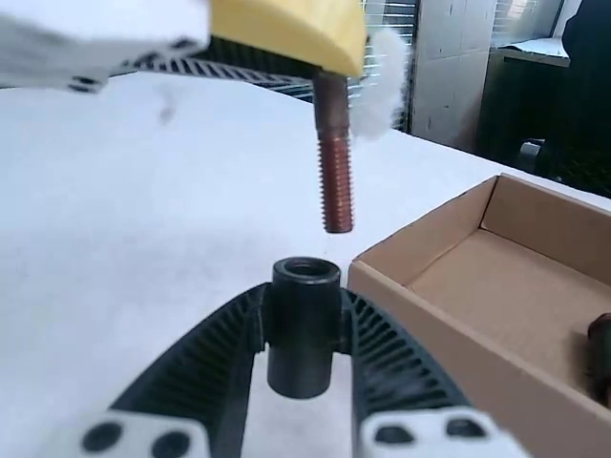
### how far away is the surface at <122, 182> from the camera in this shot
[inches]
It's roughly 13.1 inches from the lens.

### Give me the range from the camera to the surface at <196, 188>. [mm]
Maybe 333 millimeters.

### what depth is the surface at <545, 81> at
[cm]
123.3 centimeters, roughly.

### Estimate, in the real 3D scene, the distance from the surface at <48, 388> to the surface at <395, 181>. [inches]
That's roughly 11.2 inches.

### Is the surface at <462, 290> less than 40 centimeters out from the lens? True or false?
true

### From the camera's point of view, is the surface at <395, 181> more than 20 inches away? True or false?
false

